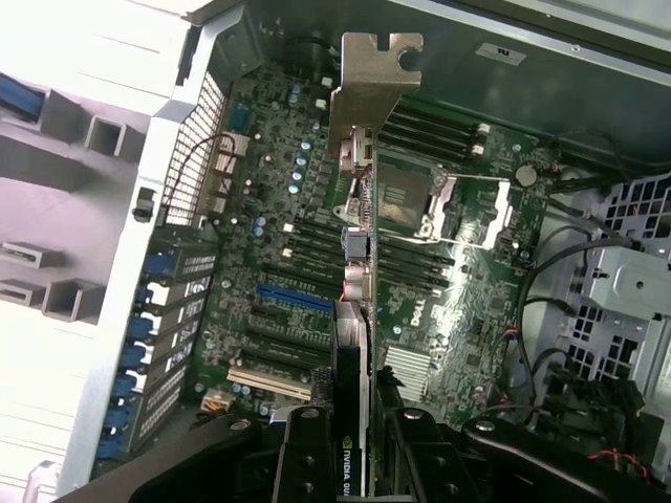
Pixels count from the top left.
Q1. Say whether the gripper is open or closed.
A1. Closed around a card

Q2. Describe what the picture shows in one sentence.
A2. A black gripper holds an NVIDIA graphics card upright over the green motherboard inside an open computer case.

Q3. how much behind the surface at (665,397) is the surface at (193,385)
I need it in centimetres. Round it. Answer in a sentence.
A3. How much farther the surface at (193,385) is than the surface at (665,397) from the camera: 8 cm.

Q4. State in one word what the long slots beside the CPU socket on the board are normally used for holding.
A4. Memory

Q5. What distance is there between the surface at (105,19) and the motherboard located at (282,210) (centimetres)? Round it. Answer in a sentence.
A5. Taking depth into account, the surface at (105,19) and the motherboard located at (282,210) are 25 cm apart.

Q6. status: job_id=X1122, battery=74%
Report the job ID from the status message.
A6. X1122

